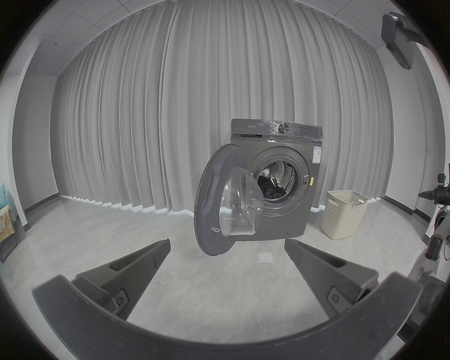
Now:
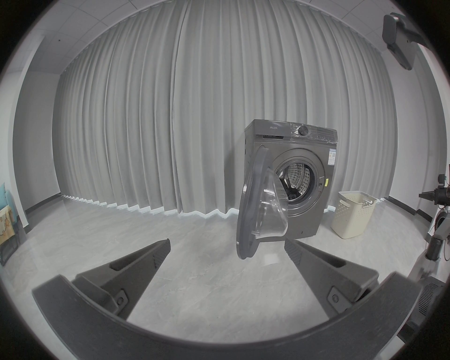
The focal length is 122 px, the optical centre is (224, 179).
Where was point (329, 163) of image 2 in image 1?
[314, 161]
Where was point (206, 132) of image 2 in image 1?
[193, 133]
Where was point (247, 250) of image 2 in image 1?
[209, 247]
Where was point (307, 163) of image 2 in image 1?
[290, 162]
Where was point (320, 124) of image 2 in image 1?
[307, 122]
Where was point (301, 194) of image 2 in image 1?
[286, 193]
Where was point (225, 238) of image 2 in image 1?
hidden
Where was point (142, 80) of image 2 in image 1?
[133, 83]
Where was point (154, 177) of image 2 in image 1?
[145, 177]
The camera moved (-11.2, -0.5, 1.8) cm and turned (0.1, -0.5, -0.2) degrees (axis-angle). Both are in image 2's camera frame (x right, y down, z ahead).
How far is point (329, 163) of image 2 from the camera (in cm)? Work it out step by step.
Same point in image 1: (314, 161)
Lens distortion: too large to triangulate
Depth ≈ 64.8 cm
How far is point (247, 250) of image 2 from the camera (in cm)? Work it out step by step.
Same point in image 1: (209, 247)
Lens distortion: too large to triangulate
Depth ≈ 33.2 cm
